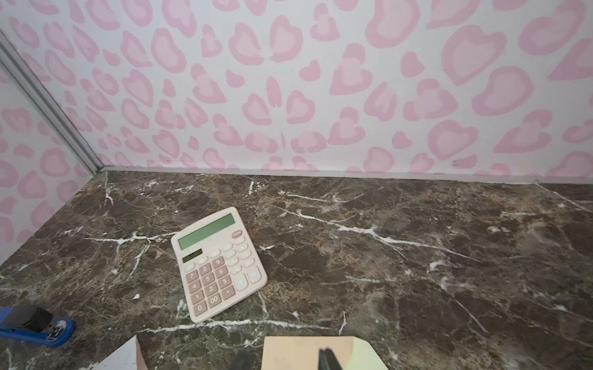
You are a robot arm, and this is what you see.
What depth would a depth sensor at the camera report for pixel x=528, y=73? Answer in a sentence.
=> Pixel x=528, y=73 sits about 386 millimetres away.
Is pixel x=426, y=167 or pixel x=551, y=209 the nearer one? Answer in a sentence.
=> Pixel x=551, y=209 is closest.
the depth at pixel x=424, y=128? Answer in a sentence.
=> I'd estimate 469 millimetres.
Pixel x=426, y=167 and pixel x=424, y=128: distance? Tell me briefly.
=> Estimated: 79 millimetres.
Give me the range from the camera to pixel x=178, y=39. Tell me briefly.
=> Close to 469 millimetres.
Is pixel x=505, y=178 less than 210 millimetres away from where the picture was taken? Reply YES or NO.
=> NO
